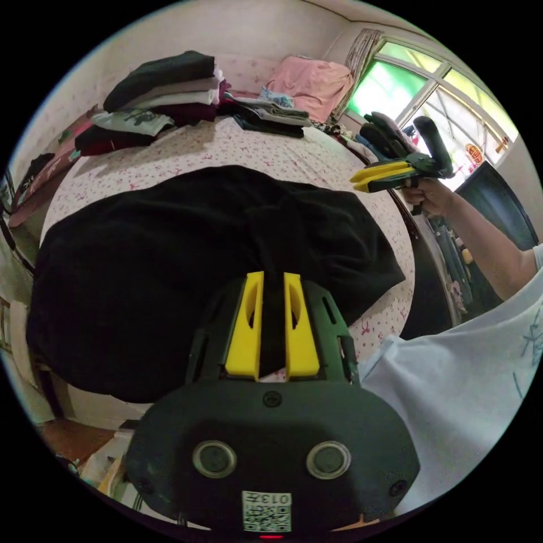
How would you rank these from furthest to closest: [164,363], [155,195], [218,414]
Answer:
[155,195] → [164,363] → [218,414]

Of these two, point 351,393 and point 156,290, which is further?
point 156,290

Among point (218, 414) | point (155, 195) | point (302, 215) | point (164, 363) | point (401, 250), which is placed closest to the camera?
point (218, 414)

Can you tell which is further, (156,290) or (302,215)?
(302,215)

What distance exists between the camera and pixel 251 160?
0.38m

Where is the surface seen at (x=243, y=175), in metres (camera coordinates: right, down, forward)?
(-0.063, -0.208, 0.285)

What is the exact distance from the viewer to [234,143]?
0.40m

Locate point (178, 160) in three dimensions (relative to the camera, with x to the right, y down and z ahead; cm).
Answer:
(-24.9, -30.1, 30.3)

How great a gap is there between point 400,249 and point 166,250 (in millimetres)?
657

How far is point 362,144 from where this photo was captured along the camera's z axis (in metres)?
0.71

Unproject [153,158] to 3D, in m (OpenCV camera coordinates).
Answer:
(-0.327, -0.319, 0.283)

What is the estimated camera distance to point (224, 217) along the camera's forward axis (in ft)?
0.77

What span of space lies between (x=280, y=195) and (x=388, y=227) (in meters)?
0.46

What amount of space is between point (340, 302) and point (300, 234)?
13.5 cm

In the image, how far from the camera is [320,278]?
0.828 ft

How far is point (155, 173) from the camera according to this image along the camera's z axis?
26.7cm

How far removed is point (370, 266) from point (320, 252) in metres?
0.13

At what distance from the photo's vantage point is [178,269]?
0.606ft

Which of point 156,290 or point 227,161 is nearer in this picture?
point 156,290

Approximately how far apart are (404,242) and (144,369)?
798 millimetres

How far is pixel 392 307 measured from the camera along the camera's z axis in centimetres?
33.0

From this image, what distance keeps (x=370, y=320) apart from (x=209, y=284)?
0.31 m

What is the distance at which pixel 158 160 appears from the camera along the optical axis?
0.934 feet
